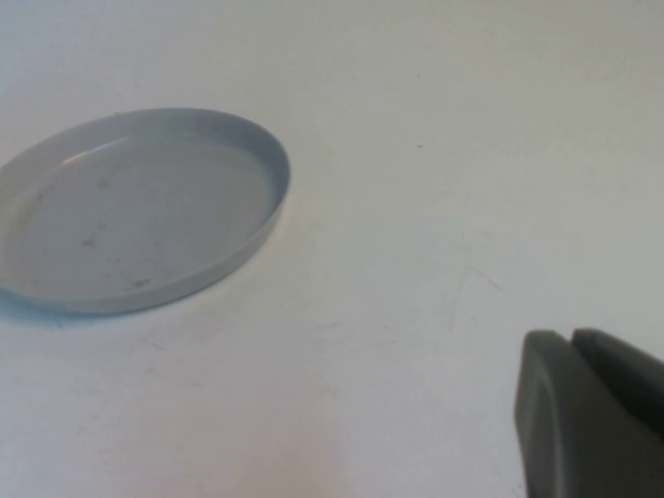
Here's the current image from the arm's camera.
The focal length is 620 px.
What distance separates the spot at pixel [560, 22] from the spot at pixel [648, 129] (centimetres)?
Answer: 19.7 cm
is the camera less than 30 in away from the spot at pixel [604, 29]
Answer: Yes
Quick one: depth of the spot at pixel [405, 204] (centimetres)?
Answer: 39.3 cm
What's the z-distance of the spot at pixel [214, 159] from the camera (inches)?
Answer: 17.0 in
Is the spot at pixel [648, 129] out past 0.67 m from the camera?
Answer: No
